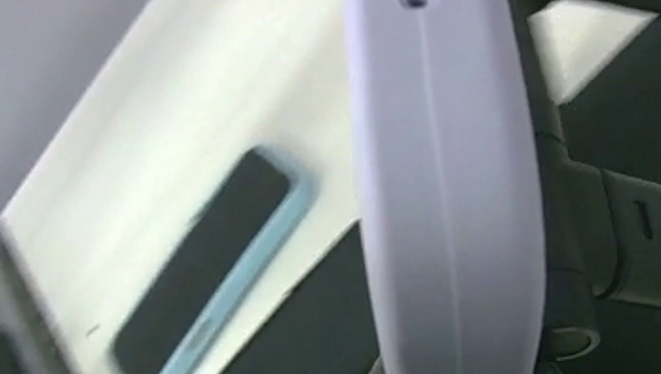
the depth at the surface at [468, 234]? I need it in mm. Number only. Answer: 72
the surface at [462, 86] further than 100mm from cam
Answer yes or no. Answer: no
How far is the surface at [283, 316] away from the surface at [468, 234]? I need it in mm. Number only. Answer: 323
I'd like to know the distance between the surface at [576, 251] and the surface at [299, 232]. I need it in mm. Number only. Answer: 313
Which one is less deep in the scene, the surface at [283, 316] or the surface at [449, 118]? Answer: surface at [449, 118]
